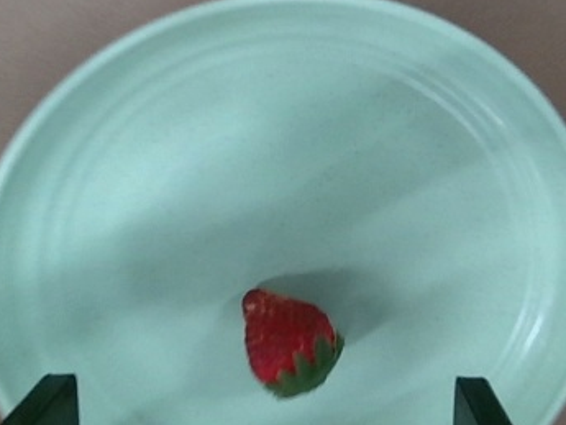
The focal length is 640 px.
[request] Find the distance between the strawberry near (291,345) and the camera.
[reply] I'd say 20.5 cm.
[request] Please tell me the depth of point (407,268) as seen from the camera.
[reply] Roughly 22.2 cm from the viewpoint.
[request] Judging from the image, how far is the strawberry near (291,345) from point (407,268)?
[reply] roughly 4.9 cm
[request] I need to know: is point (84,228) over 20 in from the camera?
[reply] nope
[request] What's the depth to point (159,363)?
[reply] Roughly 23.1 cm from the viewpoint.
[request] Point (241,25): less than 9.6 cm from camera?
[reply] nope
